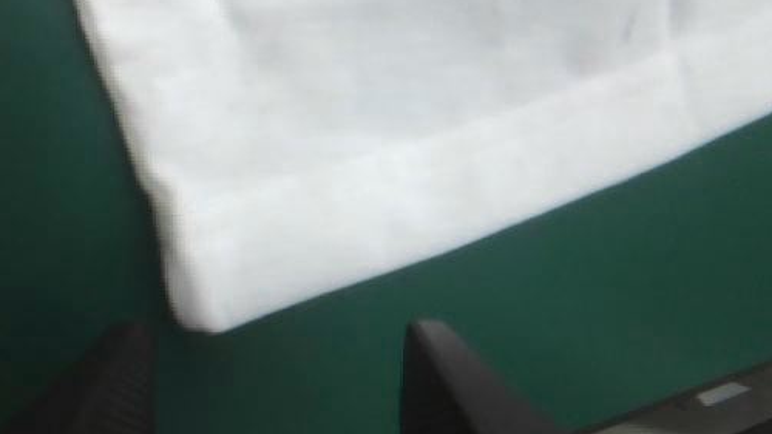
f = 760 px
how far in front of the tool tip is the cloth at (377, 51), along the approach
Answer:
About 0.048 m.
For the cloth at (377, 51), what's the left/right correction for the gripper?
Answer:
0.019 m to the right.
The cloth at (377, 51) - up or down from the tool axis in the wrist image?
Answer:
Up.
